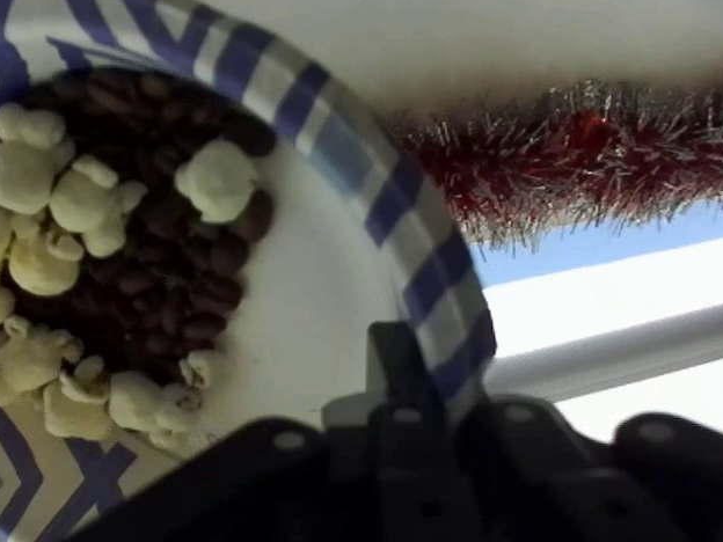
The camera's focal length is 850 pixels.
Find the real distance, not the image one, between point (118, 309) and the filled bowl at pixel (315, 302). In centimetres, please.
Around 4.9 centimetres, point to point.
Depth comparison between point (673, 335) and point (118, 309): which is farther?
It's point (673, 335).
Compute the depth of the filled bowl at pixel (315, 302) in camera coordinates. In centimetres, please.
About 18.5 centimetres from the camera.
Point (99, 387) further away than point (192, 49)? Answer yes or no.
yes
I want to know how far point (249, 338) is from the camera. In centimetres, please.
I'd estimate 19.6 centimetres.
